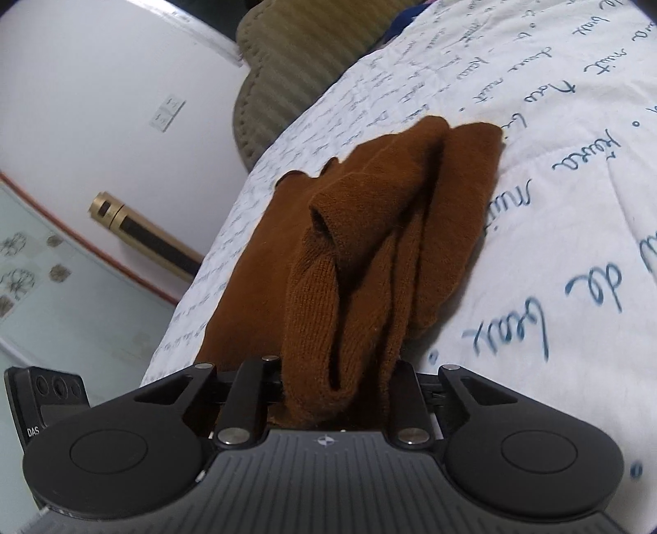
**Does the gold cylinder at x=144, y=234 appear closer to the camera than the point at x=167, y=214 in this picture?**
yes

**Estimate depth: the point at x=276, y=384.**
In this image, the depth of the point at x=276, y=384 is roughly 8.9 cm.

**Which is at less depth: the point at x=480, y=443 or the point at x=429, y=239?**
Between the point at x=429, y=239 and the point at x=480, y=443, the nearer to the camera turns out to be the point at x=480, y=443.

